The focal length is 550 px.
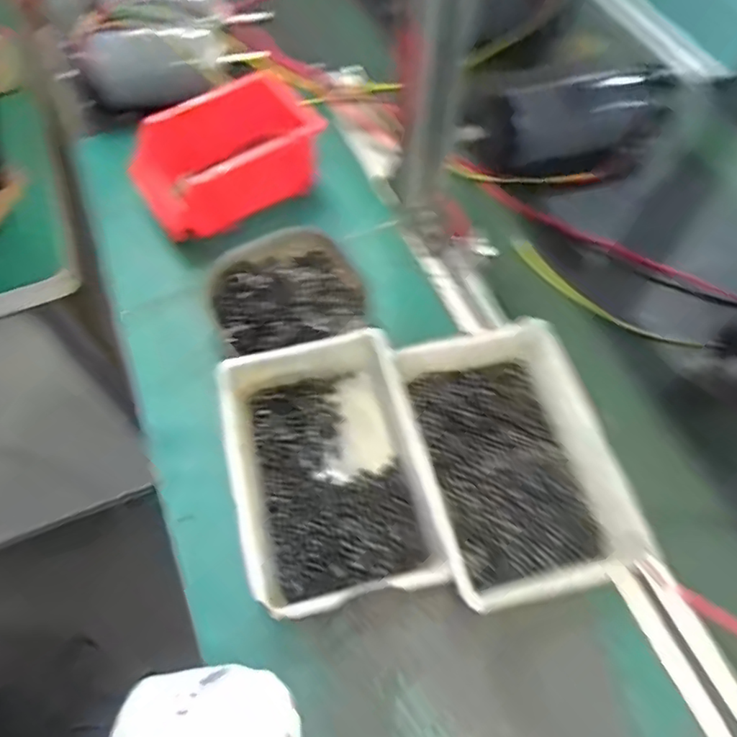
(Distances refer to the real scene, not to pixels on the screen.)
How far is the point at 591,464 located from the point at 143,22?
2.279 ft

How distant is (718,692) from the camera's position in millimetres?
388

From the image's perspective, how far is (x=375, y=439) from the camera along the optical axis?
475mm

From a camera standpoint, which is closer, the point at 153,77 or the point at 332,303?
the point at 332,303

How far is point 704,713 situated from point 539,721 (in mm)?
111

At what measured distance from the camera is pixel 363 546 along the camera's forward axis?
417 millimetres

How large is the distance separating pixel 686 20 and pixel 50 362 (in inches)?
40.73

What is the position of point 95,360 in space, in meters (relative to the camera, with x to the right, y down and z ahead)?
(-0.342, -0.009, 0.693)

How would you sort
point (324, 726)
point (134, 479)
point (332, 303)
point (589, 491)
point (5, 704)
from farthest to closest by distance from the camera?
point (134, 479) > point (332, 303) > point (589, 491) > point (324, 726) > point (5, 704)

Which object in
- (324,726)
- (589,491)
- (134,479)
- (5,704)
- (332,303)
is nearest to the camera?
(5,704)

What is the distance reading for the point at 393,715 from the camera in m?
0.379

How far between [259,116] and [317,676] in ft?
1.748

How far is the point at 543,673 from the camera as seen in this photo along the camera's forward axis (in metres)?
0.393

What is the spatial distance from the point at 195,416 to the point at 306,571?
0.544ft

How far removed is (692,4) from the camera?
2.745 ft

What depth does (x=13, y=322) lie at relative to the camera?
0.595 metres

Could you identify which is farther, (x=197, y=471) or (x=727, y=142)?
(x=727, y=142)

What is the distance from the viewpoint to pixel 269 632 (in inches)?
15.90

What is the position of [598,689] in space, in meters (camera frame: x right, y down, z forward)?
(0.160, 0.223, 0.385)

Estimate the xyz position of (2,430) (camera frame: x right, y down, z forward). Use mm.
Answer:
(-456, 78, 690)

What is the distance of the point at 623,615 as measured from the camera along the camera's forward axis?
0.396 m

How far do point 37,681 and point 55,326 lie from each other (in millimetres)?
416

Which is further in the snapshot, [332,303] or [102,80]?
[102,80]
